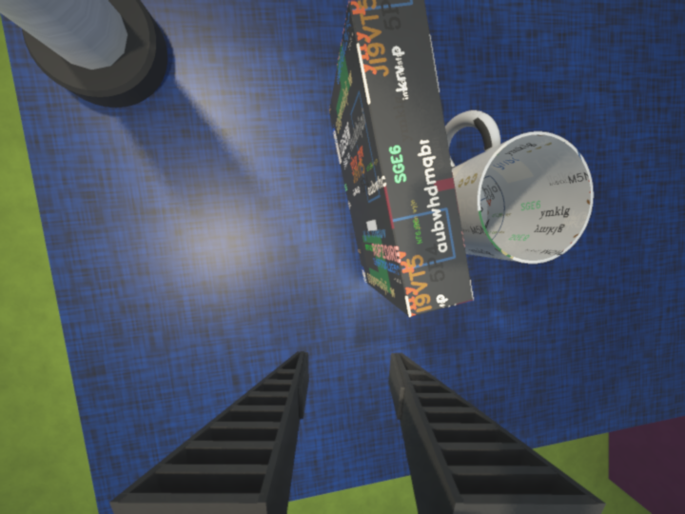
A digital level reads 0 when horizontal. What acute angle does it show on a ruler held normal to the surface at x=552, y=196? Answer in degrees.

1

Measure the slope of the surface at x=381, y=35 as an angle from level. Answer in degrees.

0

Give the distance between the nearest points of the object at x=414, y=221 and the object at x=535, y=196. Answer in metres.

0.022

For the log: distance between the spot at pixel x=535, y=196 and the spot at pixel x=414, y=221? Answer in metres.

0.141

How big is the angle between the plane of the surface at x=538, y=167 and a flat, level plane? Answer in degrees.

89

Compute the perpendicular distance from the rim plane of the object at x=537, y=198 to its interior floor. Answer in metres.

0.096

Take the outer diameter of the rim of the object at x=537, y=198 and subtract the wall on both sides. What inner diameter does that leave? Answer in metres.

0.079

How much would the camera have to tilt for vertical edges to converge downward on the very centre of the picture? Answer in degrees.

9

